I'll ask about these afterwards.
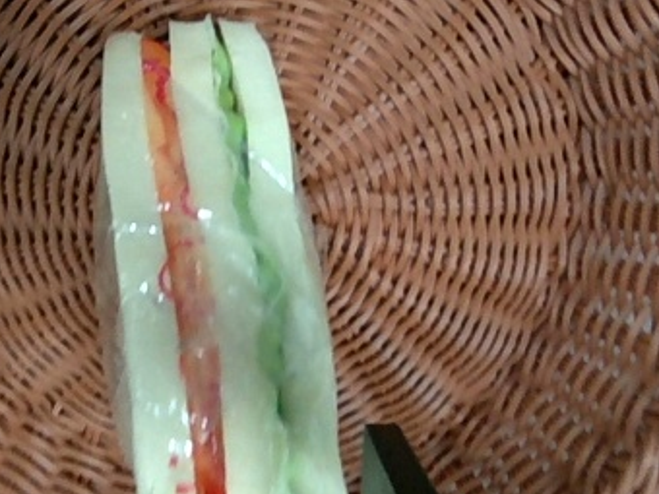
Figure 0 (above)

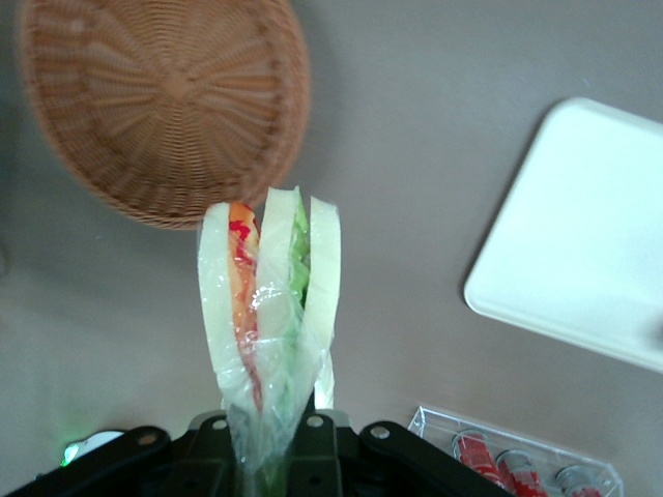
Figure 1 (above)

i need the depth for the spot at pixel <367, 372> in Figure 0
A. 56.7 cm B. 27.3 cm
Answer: B
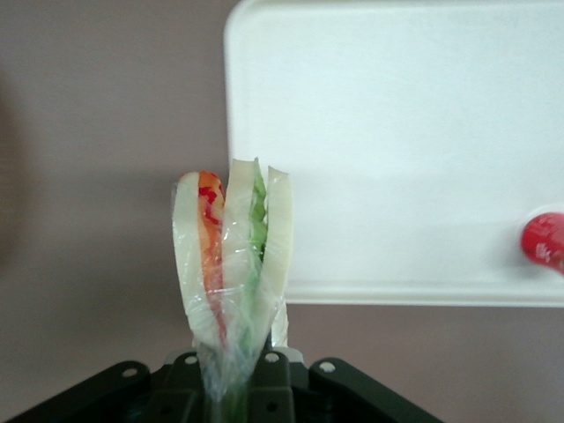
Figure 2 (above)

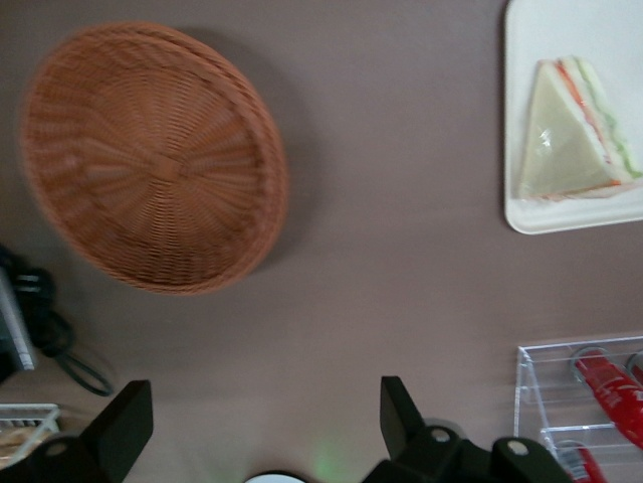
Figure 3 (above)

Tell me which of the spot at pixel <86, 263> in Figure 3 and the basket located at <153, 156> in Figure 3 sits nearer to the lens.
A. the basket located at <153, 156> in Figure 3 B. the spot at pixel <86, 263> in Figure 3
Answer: A
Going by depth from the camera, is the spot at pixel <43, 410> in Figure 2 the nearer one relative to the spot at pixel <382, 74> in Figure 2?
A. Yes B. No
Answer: A
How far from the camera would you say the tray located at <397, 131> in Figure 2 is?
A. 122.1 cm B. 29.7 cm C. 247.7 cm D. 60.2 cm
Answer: B
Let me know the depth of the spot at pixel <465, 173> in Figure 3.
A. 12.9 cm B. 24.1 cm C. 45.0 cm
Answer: C
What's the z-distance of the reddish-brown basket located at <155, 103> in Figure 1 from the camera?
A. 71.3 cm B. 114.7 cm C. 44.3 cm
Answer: C
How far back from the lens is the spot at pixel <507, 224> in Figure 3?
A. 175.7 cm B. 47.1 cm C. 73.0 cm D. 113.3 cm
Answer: B
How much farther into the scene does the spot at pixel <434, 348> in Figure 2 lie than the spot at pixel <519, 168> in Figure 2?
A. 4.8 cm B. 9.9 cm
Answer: A
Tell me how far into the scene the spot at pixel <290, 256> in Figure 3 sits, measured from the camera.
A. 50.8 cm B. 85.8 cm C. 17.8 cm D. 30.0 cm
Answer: A
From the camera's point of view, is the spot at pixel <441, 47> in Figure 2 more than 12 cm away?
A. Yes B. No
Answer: A
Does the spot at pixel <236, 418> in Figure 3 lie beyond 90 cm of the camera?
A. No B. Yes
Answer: A
